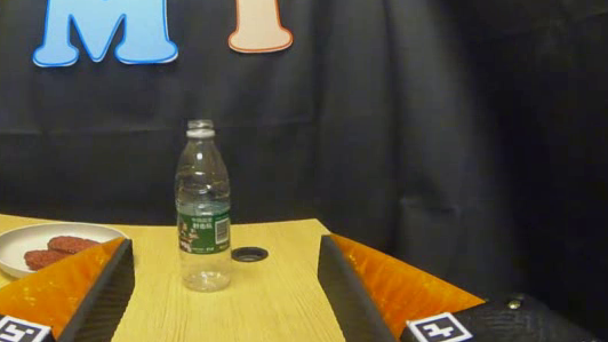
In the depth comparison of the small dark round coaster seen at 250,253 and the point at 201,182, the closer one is the point at 201,182.
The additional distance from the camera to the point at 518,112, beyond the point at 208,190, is 25 cm.
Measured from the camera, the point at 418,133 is 86 cm away.
